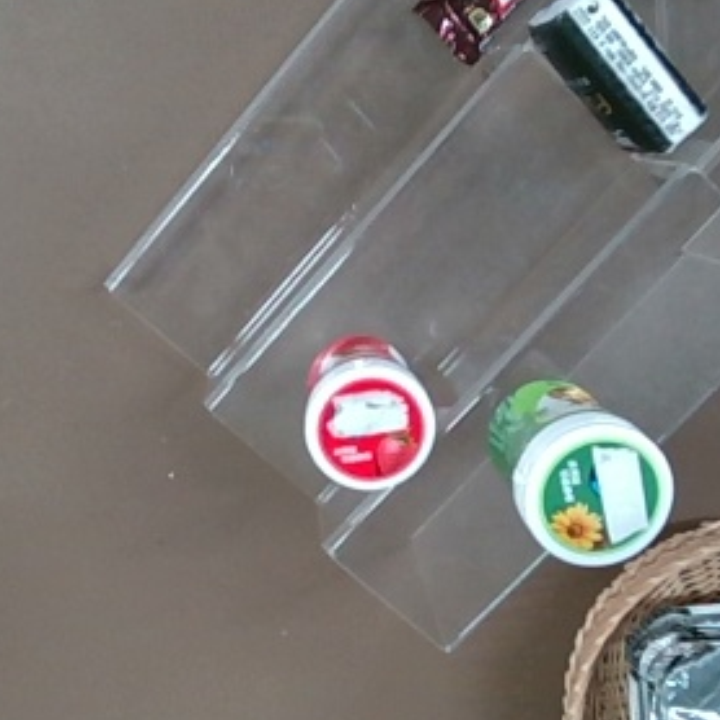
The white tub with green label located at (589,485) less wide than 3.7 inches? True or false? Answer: True
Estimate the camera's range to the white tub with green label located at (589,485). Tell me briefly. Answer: Approximately 14.1 inches.
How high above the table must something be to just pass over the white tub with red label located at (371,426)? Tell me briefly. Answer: It reaches 6.8 inches.
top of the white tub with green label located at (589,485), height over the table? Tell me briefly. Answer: Its top is 9.3 inches up.
